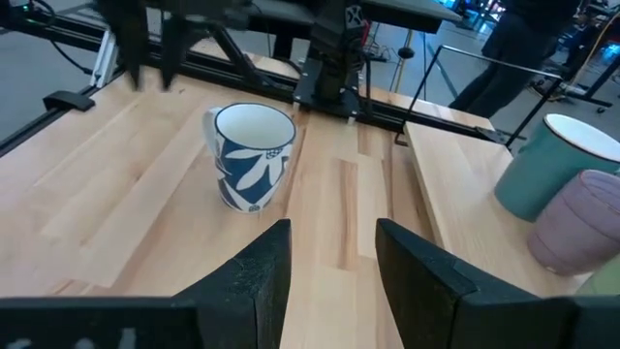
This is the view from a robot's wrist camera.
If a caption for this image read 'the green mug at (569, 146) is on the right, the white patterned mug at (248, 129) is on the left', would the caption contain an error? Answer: no
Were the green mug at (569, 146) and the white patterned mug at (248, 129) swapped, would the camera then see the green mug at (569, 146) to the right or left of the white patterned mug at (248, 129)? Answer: left
